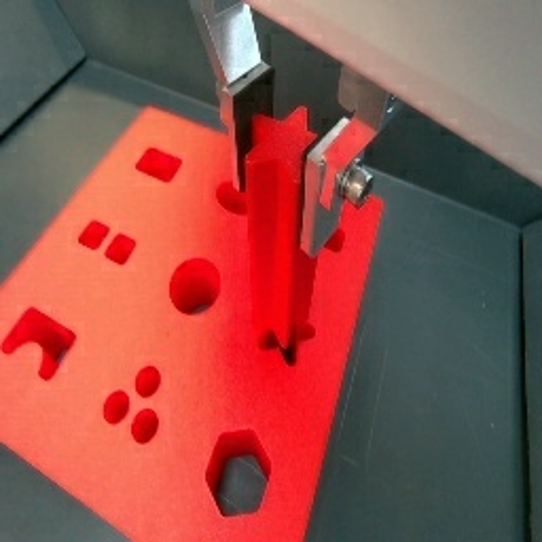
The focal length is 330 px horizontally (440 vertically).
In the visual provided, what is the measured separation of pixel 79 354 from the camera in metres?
0.201

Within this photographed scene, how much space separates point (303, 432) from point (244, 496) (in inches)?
2.32

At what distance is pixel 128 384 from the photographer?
194 millimetres

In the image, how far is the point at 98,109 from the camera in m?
0.384

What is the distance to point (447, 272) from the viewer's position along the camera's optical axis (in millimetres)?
295

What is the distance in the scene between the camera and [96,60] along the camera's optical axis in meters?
0.423

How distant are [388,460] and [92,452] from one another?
0.609 feet

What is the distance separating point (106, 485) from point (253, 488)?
0.291 ft

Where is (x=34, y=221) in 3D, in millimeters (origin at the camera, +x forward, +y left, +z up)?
(308, 217, 35)

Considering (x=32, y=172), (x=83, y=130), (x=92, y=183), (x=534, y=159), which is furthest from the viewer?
(x=83, y=130)

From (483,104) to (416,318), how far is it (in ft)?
0.752

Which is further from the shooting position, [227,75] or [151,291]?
[151,291]

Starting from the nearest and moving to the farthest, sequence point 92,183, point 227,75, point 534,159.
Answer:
1. point 534,159
2. point 227,75
3. point 92,183

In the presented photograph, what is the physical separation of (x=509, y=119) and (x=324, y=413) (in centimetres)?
15.2

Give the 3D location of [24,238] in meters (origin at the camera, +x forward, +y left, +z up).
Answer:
(0.299, 0.220, 0.022)

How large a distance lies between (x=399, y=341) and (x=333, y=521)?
11.4cm

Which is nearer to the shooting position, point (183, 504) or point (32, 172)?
point (183, 504)

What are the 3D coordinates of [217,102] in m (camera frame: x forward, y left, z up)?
(0.385, 0.056, 0.148)

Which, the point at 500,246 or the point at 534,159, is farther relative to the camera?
the point at 500,246

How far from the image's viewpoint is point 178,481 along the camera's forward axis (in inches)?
6.78

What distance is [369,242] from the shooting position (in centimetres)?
24.5

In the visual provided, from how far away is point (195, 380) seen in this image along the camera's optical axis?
0.197 m

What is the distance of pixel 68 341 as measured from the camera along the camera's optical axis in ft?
0.729
